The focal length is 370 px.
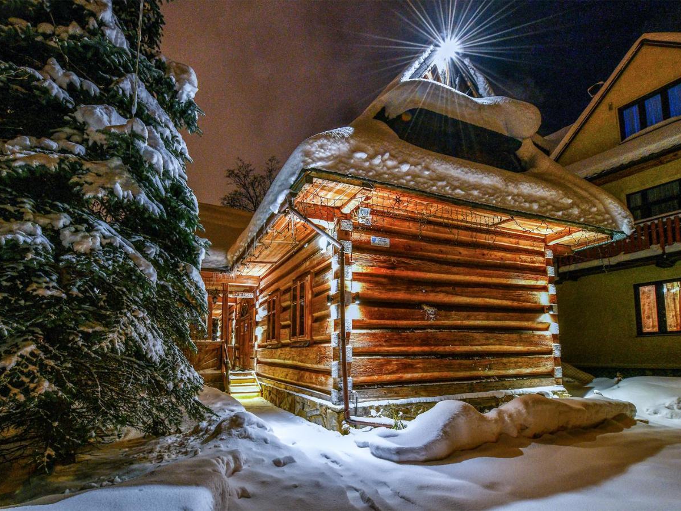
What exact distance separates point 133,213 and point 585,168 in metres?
17.9

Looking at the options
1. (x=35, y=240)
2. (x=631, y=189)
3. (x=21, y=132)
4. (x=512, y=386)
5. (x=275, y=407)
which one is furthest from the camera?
(x=631, y=189)

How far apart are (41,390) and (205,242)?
2.40 meters

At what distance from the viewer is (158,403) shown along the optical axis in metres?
4.23

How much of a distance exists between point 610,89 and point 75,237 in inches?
834

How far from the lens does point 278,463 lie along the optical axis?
15.0 feet

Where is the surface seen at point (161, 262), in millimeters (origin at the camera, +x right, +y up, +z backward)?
(-2057, -74, -4288)

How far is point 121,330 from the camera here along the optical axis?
11.9 feet

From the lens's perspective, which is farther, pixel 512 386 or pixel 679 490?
pixel 512 386

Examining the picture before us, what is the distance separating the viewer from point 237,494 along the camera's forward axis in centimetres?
346

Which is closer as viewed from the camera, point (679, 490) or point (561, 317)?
point (679, 490)

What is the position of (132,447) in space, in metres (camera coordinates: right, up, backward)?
(-2.93, -2.70, -5.26)

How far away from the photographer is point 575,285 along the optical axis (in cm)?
1611

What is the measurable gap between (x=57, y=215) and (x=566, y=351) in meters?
18.3

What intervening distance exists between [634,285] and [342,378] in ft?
44.4

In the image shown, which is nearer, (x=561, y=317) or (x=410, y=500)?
(x=410, y=500)

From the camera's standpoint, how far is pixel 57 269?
11.6 feet

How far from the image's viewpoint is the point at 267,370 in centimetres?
1227

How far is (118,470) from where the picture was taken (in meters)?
4.22

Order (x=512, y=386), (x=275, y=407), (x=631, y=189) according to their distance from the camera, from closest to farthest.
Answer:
(x=512, y=386)
(x=275, y=407)
(x=631, y=189)

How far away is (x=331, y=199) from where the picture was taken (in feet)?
22.2

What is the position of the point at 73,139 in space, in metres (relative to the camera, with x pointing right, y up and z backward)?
(-2.80, 1.21, -3.91)

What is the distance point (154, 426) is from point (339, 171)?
13.7 feet
